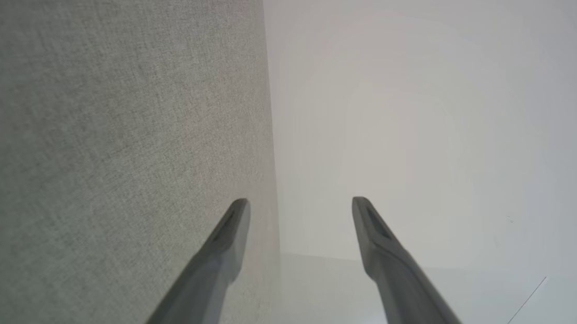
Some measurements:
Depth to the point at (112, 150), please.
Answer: 0.132 m
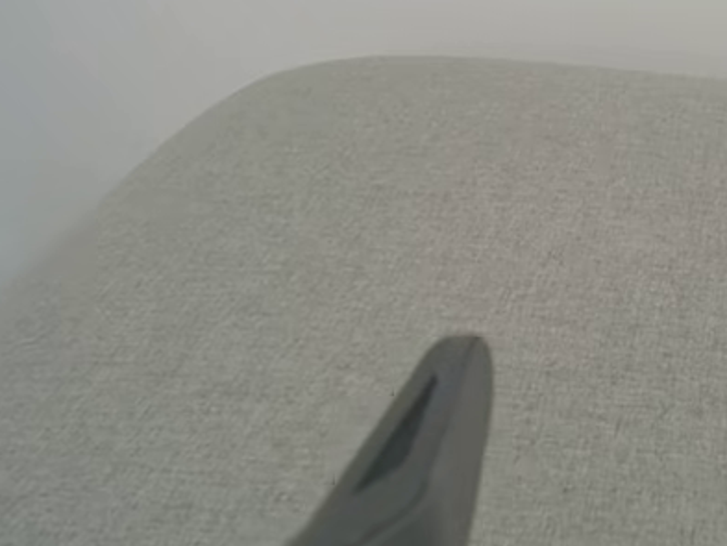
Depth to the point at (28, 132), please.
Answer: 0.798 m
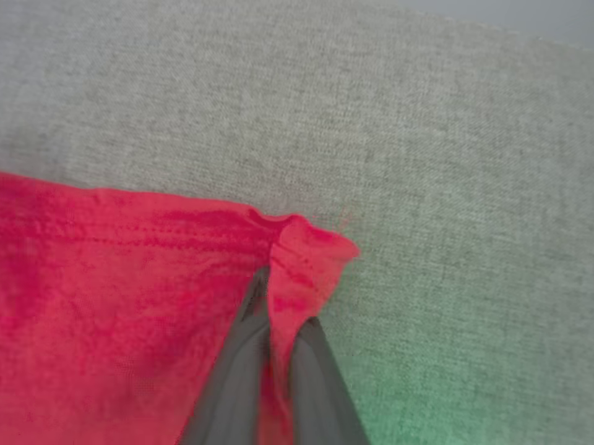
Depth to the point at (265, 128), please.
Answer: 0.126 m
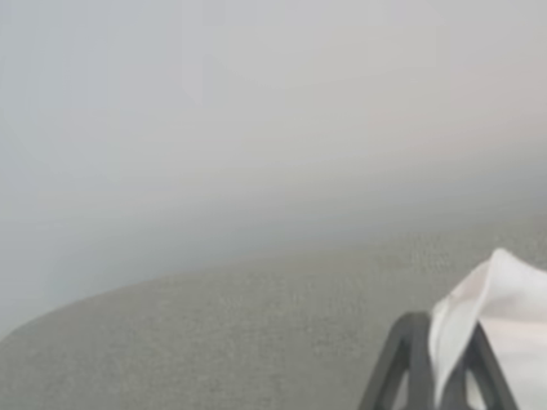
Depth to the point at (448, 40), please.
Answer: 0.445 m
